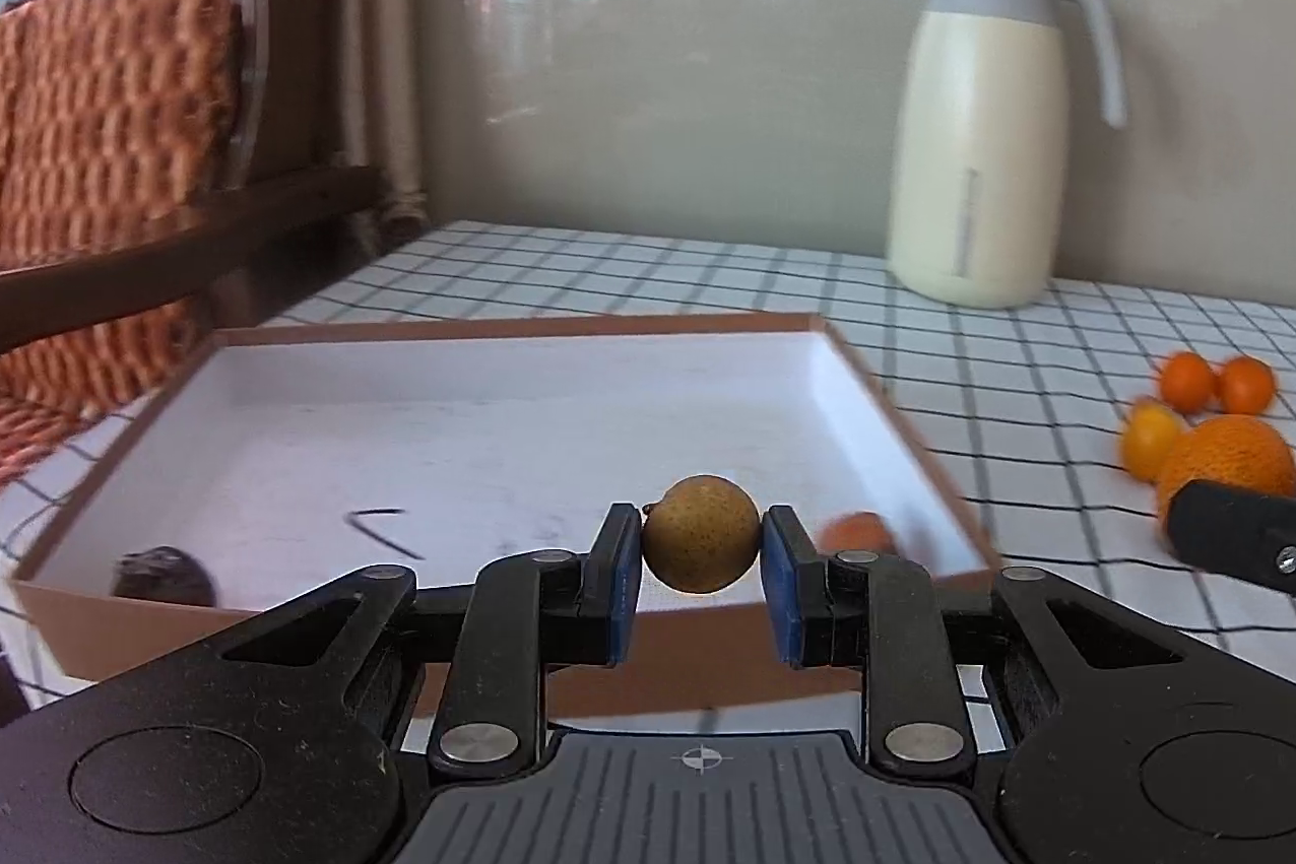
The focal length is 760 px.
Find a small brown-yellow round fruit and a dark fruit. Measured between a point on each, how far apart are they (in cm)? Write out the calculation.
Small brown-yellow round fruit: pixel (700, 534), depth ≈ 14.0 cm
Dark fruit: pixel (163, 573), depth ≈ 21.1 cm
Difference across the image ≈ 19.6 cm
Depth difference = 21.1 - 14.0 = 7.1 cm
Distance = √(difference across the image² + depth difference²) = √(19.6² + 7.1²) = 20.8 cm
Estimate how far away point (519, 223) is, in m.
0.776
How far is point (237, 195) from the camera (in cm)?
56.4
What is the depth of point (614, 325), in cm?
39.1
